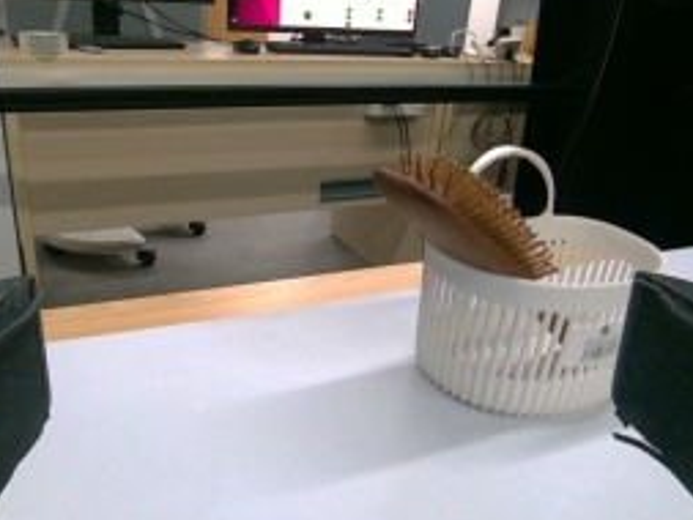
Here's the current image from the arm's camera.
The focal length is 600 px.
Please determine how far apart the basket seen at (x=521, y=335) and the hairbrush seen at (x=464, y=217) are. [centimeters] Digits only. -> 9.3
Looking at this photo, what's the depth of the spot at (x=428, y=357)? [centimeters] Digits only. -> 42.9
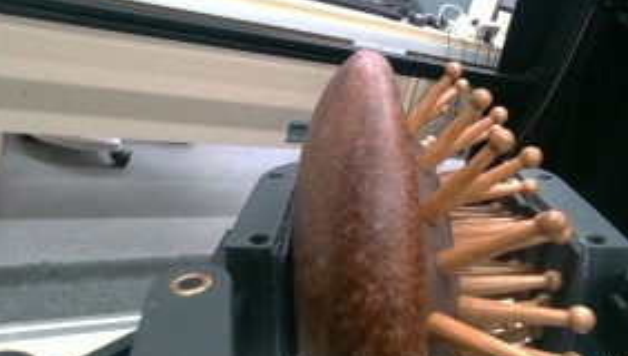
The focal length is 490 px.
Please determine how far apart the spot at (x=615, y=34) and the spot at (x=190, y=150) are. [centimeters] Digits only. -> 152.9
Looking at this photo, what's the depth of the spot at (x=286, y=90)? [centimeters] Digits only. -> 134.3
